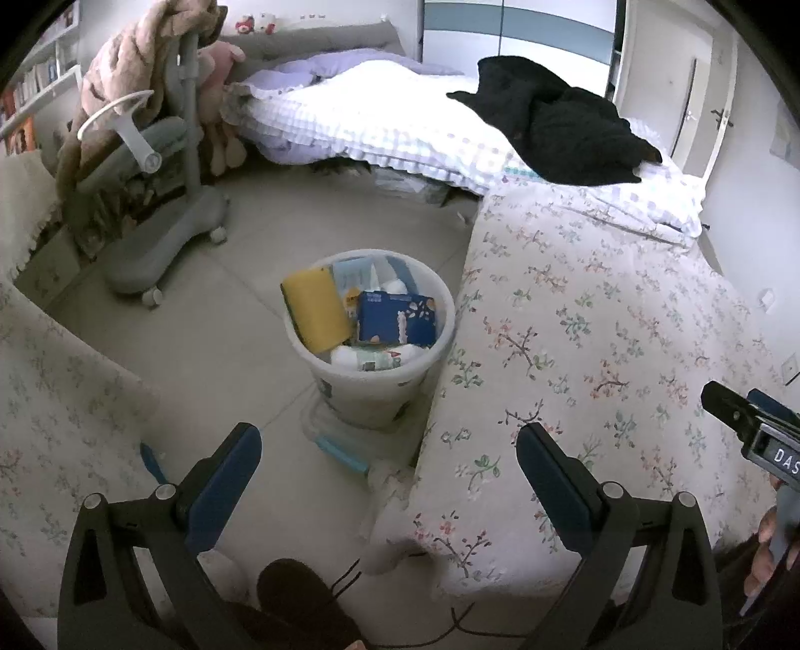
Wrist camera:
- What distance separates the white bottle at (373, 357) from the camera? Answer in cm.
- 32.7 centimeters
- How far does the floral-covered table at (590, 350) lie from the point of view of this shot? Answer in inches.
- 10.9 inches
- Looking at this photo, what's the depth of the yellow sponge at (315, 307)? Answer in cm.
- 31.3 centimeters
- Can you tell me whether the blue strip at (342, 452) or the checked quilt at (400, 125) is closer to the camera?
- the blue strip
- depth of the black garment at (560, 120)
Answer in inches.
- 17.5 inches
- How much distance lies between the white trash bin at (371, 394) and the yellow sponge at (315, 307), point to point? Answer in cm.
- 10.8 centimeters
